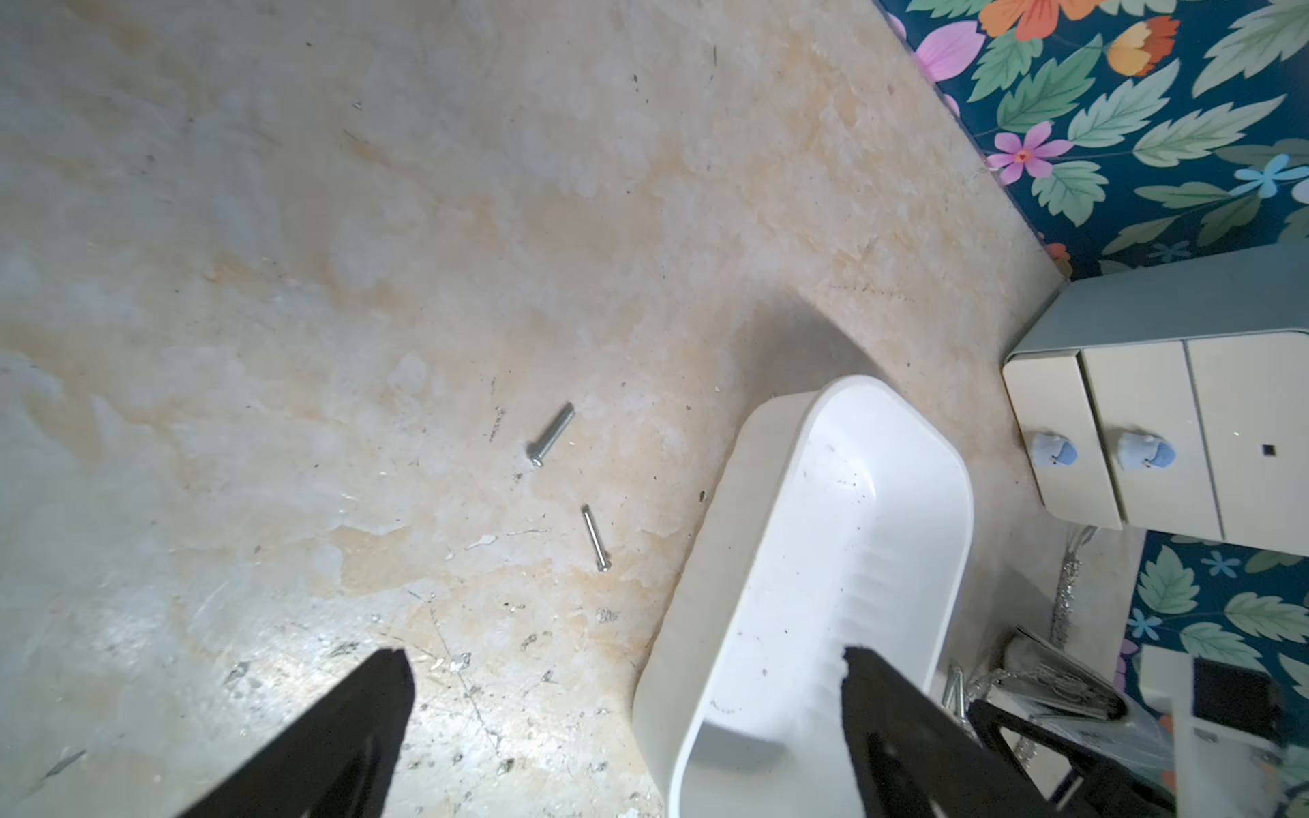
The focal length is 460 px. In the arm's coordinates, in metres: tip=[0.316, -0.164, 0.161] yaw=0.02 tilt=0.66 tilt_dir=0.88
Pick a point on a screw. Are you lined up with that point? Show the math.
Screw: at (543, 444)
Spot straight below the gripper: (503, 523)
Error right in the image ≈ 0.019 m
Error up in the image ≈ 0.037 m
Image right, in the arm's axes = (cos(yaw), sin(yaw)) = (cos(0.02), sin(0.02)) = (1.000, 0.020)
Image up, in the arm's axes = (-sin(yaw), cos(yaw)) = (-0.020, 1.000)
Move = error right × image right + error up × image up = 0.019 × (1.000, 0.020) + 0.037 × (-0.020, 1.000) = (0.018, 0.037) m
Target = tip + move = (0.316, -0.164) + (0.018, 0.037) = (0.334, -0.127) m
Length of the move = √(0.018² + 0.037²) = 0.041 m
Lined up (within 0.02 m)? 0.041 ≥ 0.02, so no
